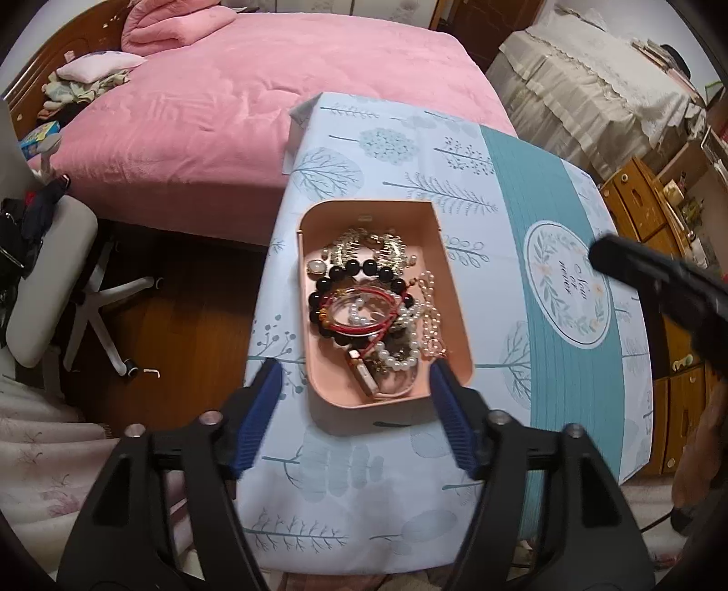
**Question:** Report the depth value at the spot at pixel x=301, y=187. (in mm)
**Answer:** It's about 306 mm away.

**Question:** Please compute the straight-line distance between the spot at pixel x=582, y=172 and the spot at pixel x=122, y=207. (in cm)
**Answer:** Roughly 124.3 cm.

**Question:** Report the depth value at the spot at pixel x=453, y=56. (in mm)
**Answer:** The camera is 986 mm from the spot at pixel x=453, y=56.

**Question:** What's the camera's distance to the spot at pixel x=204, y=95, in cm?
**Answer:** 58.8 cm, roughly.

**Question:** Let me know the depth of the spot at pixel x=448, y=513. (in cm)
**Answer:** Around 18.5 cm.

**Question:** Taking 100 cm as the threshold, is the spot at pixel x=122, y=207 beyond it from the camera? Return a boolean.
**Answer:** false

